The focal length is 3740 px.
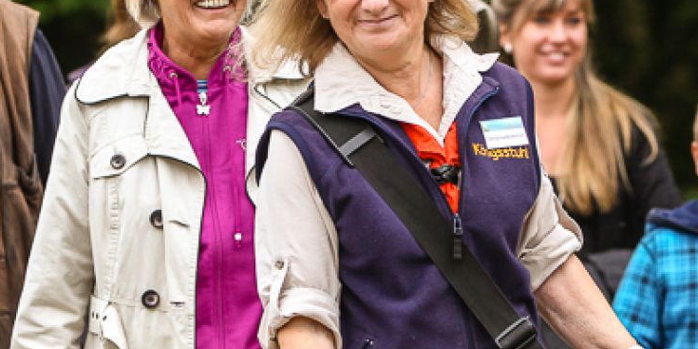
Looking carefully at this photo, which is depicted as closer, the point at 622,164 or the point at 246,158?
the point at 246,158

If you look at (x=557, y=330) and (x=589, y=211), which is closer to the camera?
(x=557, y=330)

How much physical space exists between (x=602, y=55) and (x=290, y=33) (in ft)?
94.6

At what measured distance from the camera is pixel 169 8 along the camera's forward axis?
9.02 meters

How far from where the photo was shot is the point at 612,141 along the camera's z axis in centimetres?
1225

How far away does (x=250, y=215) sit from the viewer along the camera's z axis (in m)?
8.78

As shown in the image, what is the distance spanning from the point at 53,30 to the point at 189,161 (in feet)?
85.9

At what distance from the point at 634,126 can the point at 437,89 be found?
15.2ft

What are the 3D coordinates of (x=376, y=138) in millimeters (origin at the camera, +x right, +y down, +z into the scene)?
(56, -73, 7571)

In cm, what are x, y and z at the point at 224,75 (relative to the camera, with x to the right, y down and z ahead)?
(-30, -24, 914)

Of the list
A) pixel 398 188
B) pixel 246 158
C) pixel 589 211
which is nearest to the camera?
pixel 398 188

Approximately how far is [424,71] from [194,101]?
4.05 feet

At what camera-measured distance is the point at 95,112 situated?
8.88m

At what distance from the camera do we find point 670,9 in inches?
1460

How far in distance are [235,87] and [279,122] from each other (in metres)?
1.40

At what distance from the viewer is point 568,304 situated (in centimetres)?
796

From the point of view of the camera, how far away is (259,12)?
821 cm

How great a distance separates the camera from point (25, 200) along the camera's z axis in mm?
9531

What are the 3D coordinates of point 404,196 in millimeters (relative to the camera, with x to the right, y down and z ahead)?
(110, 44, 7479)

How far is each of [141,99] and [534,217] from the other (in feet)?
4.50

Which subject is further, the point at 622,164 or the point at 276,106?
the point at 622,164

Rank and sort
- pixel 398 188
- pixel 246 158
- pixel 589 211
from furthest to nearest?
pixel 589 211 > pixel 246 158 > pixel 398 188

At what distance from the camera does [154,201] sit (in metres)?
8.66
